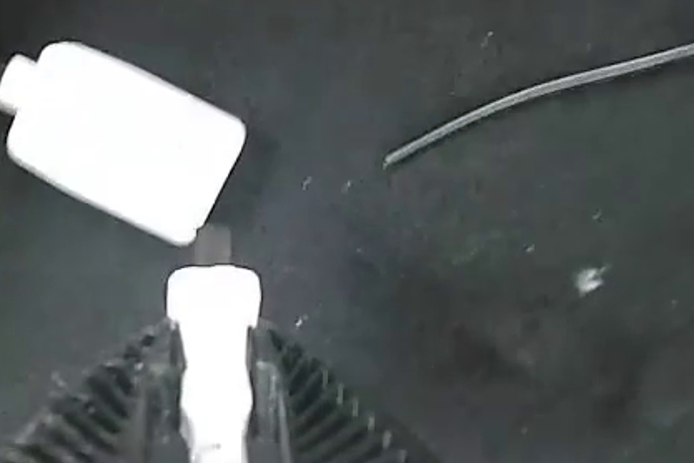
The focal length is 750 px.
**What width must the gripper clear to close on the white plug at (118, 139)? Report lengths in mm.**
I'd estimate 33 millimeters.

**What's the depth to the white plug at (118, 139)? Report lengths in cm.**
17.3 centimeters or so.

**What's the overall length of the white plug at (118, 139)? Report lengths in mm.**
Best guess, 57 millimeters.

